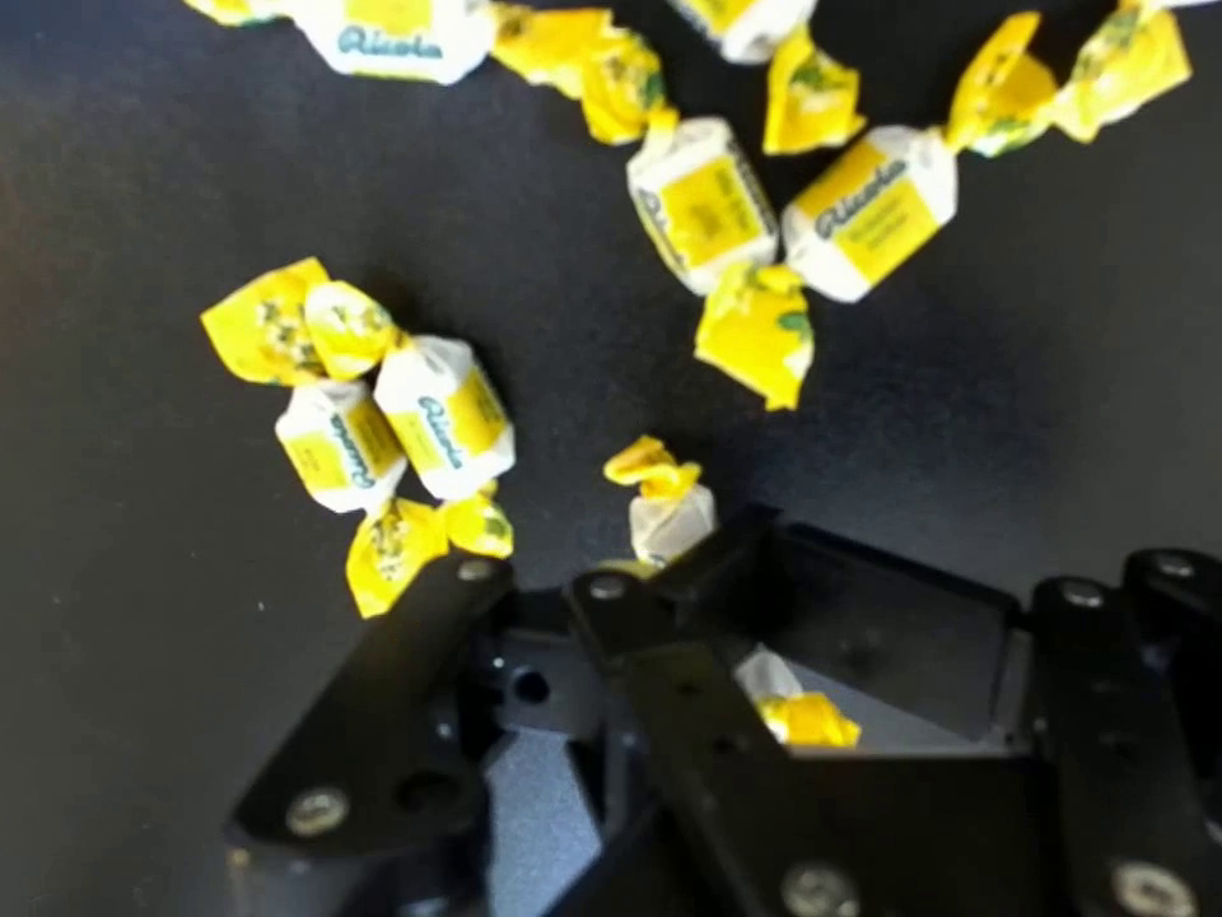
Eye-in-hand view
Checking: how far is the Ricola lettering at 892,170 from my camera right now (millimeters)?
126 mm
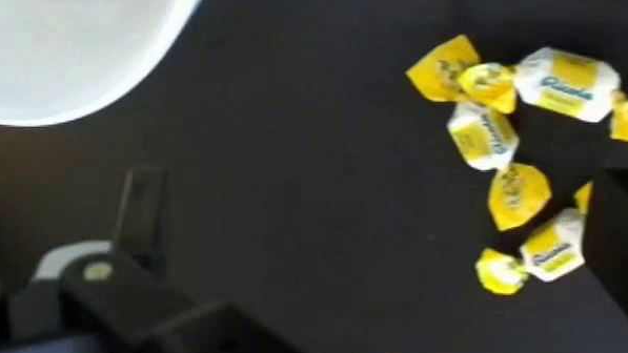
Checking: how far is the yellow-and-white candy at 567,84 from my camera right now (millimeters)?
223 mm
